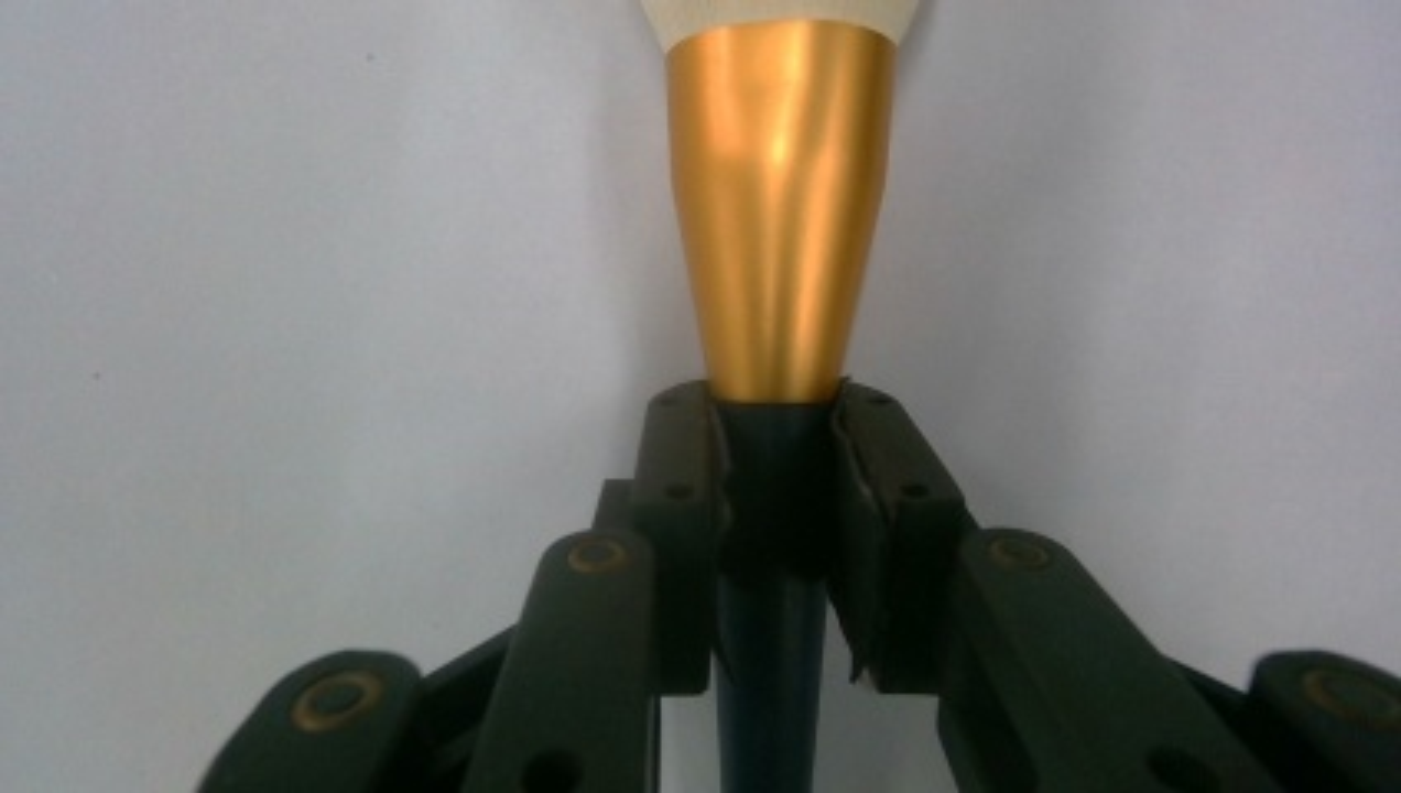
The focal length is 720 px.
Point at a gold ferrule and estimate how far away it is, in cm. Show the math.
Location: (781, 87)
Edges: (679, 211), (877, 211)
Apparent span = 877 - 679 = 198 px
Actual span ≈ 2.3 cm
Distance = focal length * actual span / apparent span = 720 * 2.3 / 198 = 8.4 cm
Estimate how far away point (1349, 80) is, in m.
0.11
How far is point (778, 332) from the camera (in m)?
0.08
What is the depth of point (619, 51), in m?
0.11
